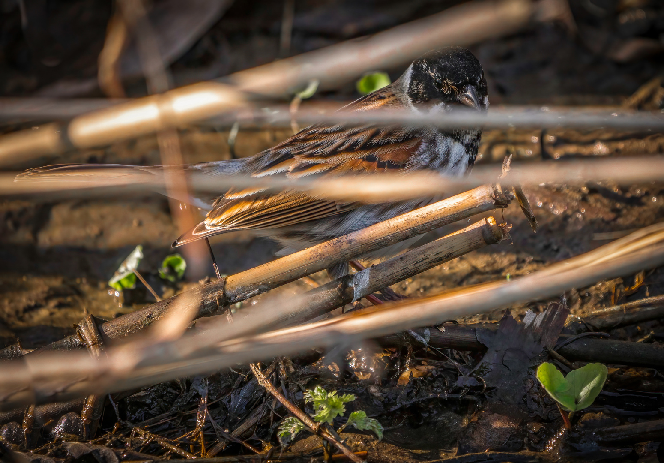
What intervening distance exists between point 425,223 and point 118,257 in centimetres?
294

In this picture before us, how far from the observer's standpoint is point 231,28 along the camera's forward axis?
20.3 ft

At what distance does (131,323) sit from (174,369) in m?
0.93

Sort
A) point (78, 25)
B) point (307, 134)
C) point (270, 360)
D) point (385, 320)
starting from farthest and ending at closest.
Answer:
point (78, 25), point (307, 134), point (270, 360), point (385, 320)

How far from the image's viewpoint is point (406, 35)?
83.4 inches

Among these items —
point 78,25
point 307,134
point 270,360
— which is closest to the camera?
point 270,360

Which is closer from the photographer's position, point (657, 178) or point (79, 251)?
point (657, 178)

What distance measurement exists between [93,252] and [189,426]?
85.9 inches

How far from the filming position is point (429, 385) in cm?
301

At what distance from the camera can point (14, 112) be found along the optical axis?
2145mm

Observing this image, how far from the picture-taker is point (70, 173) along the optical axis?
3145mm

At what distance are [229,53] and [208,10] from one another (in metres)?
0.49

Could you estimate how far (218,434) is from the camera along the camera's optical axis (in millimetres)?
2748

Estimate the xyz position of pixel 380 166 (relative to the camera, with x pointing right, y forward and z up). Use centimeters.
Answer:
(31, 339, 42)

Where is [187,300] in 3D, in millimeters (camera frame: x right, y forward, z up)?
(-705, 2607, -338)

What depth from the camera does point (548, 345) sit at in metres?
2.98

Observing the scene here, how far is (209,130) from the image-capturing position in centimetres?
564

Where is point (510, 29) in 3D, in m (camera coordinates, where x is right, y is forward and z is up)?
(0.75, 2.22, 0.84)

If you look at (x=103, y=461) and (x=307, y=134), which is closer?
(x=103, y=461)

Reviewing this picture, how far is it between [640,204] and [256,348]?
3754 millimetres

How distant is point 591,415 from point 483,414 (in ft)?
1.78

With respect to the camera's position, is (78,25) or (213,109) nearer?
(213,109)

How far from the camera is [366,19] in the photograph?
235 inches
